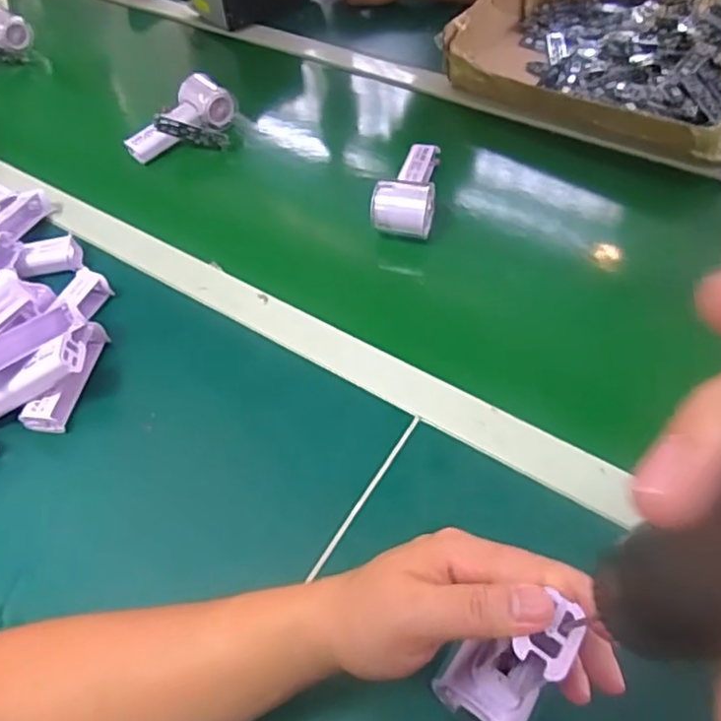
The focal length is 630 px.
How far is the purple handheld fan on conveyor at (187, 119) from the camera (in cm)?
80.5
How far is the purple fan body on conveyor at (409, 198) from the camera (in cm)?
70.0
